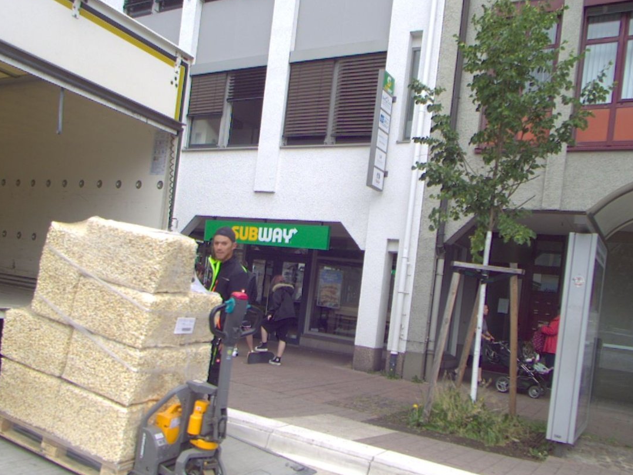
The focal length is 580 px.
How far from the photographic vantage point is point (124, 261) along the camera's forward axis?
3.53 metres

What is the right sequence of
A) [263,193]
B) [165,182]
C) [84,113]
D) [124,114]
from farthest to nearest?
1. [263,193]
2. [84,113]
3. [165,182]
4. [124,114]

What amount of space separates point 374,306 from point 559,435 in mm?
5265

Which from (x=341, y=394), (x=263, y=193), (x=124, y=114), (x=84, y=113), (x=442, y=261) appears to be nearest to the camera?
(x=124, y=114)

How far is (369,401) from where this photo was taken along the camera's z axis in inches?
306

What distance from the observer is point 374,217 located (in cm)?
1092

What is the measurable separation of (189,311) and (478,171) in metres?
4.00

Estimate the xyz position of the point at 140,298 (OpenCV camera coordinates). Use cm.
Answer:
(-107, 36, 349)

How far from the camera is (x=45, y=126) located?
6.80m

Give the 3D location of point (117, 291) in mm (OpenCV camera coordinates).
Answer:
(-1225, 320, 3544)

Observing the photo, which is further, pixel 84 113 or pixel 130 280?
pixel 84 113

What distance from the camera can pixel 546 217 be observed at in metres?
10.3

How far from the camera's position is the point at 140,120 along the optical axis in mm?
5268

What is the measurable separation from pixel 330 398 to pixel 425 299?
3.23m

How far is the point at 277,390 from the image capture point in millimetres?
7642

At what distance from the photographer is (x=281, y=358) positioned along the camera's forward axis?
1029 centimetres

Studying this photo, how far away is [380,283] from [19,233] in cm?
614

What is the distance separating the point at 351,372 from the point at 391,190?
10.8ft

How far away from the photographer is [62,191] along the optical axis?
6.49m

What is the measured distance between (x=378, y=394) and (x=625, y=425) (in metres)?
3.49

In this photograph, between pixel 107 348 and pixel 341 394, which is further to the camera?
pixel 341 394

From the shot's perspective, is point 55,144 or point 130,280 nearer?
point 130,280

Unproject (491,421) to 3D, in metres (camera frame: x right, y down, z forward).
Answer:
(1.97, 2.00, 6.42)
